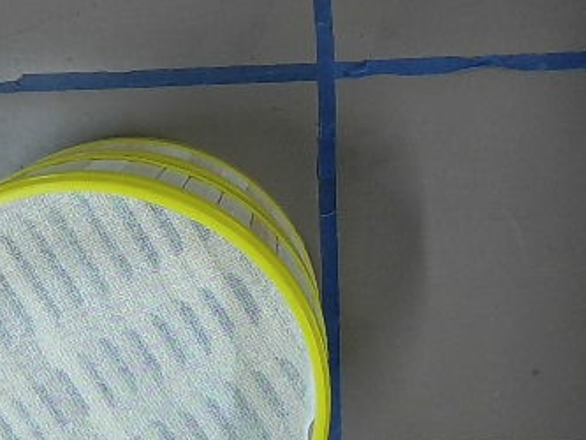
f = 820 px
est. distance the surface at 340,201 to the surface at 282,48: 0.095 metres
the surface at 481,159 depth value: 0.475 metres
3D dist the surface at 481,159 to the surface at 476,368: 0.128 metres
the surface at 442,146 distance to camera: 0.473 metres
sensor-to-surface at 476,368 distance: 0.504 metres
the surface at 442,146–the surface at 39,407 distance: 0.260 metres
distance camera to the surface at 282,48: 0.458 metres
